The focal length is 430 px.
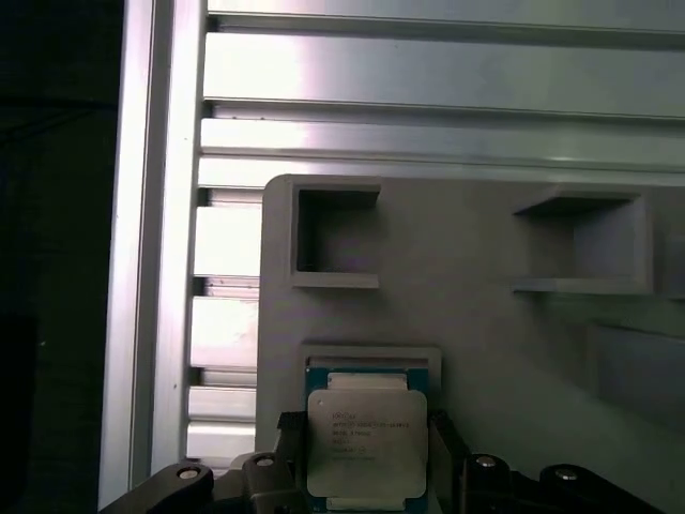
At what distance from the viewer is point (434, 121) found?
0.193m

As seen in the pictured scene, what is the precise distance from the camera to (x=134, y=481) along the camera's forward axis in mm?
186

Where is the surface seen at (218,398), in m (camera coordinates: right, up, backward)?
(-0.054, -0.061, -0.188)

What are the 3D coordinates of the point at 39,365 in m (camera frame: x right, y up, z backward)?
(-0.732, -0.253, -1.021)

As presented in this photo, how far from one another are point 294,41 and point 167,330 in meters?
0.143

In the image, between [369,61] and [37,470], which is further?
[37,470]

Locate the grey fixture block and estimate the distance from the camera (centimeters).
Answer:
(482, 300), 18.2 centimeters

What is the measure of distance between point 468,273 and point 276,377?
0.093 meters

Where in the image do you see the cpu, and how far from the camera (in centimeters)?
(365, 441), 14.8 centimeters

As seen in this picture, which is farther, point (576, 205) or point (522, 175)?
point (522, 175)

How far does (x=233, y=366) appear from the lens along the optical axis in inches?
7.43

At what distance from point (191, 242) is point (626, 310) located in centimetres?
19.4

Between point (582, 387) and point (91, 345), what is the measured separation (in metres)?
1.112

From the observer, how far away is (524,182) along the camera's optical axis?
18.4 cm

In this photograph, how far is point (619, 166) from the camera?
0.630 feet

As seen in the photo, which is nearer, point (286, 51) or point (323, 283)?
point (323, 283)

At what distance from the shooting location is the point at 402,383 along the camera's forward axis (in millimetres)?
154

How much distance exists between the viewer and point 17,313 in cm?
102.7

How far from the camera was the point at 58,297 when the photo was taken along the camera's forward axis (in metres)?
1.029
